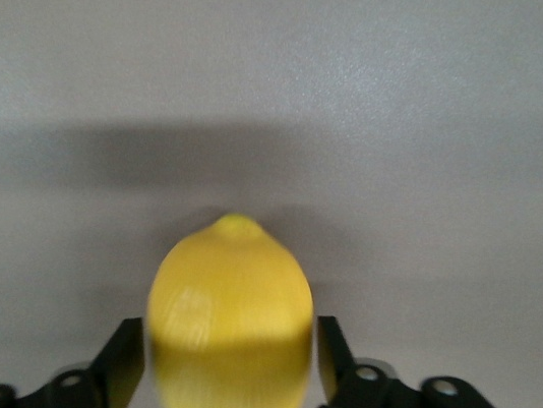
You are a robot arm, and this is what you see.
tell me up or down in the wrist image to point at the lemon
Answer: up
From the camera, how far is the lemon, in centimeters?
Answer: 13.9 centimeters
